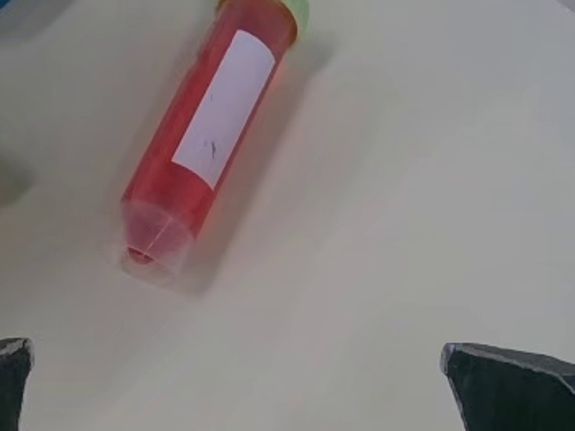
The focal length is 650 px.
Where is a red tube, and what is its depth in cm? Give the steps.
Pixel: (187, 160)
Edge pixels: (174, 100), (242, 135)
Apparent size = √((242 - 174)² + (135 - 100)²) = 76 px
Real size ≈ 2.7 cm
Depth = focal length · real size / apparent size = 650 · 2.7 / 76 = 23.1 cm
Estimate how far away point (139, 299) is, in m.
0.222
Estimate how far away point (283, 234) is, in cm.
23.5
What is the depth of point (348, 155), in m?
0.248
